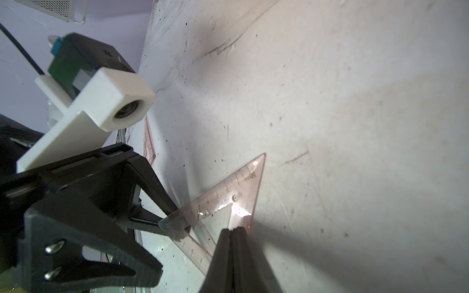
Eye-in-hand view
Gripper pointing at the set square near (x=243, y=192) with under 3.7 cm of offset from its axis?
Yes.
